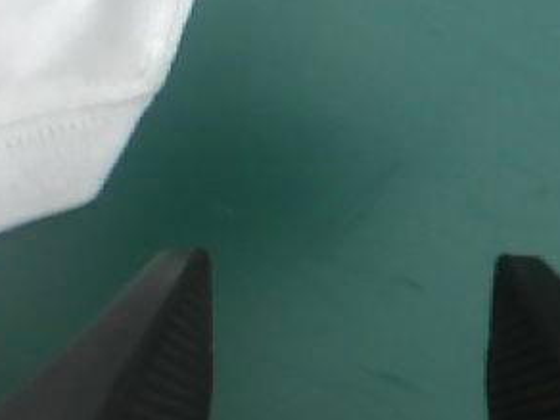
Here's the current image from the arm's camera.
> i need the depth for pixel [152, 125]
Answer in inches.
8.4 in
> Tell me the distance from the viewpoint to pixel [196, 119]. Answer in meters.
0.213 m
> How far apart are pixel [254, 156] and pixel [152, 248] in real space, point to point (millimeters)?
30 mm
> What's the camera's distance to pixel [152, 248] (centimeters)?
21.7 cm
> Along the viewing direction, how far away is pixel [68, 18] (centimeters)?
19.9 cm
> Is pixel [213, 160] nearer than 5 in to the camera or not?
No
